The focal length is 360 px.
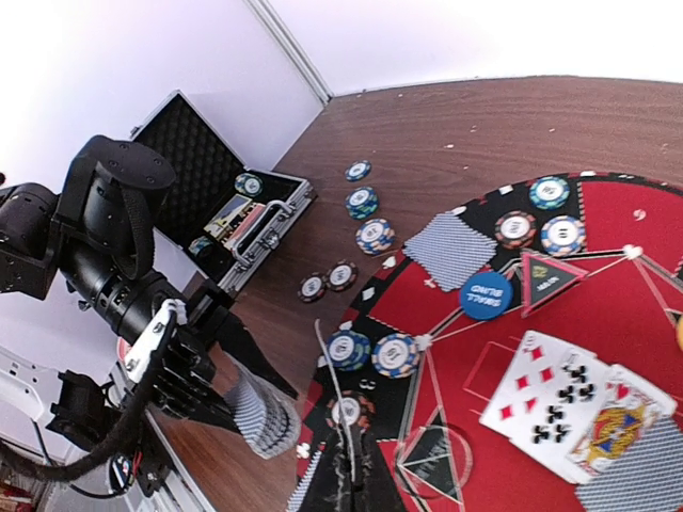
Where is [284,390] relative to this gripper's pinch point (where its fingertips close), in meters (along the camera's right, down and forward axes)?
(-0.046, 0.044, 0.152)

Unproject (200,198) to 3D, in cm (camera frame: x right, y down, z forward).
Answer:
(-27.0, -9.9, 62.6)

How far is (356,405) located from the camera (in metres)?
0.29

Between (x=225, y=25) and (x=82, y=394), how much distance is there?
0.69 meters

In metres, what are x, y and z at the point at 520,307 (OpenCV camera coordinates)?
(0.148, 0.047, 0.284)

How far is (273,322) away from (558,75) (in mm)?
537

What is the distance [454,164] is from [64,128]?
0.60 metres

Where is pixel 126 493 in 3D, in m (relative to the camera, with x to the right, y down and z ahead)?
(-0.314, 0.343, 0.371)

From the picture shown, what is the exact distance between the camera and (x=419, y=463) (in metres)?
0.24

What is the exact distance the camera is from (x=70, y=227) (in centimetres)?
19.2

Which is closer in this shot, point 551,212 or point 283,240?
point 551,212

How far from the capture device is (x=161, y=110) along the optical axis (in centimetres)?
51.3

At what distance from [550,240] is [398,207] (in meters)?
0.20

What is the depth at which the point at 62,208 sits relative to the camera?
0.18 m

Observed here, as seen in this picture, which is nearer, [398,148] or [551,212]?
[551,212]

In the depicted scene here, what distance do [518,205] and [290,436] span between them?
0.30 metres

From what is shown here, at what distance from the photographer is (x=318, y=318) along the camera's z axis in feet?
1.31

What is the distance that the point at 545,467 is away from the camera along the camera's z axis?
0.651 ft

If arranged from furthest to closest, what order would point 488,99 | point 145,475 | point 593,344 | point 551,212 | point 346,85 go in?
point 346,85 → point 488,99 → point 145,475 → point 551,212 → point 593,344

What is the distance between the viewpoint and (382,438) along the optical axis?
0.28 meters

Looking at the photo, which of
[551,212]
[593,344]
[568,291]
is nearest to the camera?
[593,344]

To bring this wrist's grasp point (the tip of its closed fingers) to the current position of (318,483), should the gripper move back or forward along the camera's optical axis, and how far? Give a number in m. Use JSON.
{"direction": "back", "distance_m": 0.027}

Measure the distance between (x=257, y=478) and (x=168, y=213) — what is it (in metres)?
0.47

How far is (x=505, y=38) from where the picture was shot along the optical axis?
456 mm

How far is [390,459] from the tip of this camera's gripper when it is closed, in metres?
0.21

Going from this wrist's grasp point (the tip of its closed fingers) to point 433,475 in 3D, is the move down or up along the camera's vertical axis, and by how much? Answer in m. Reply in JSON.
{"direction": "down", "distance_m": 0.113}

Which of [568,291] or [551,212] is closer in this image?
[568,291]
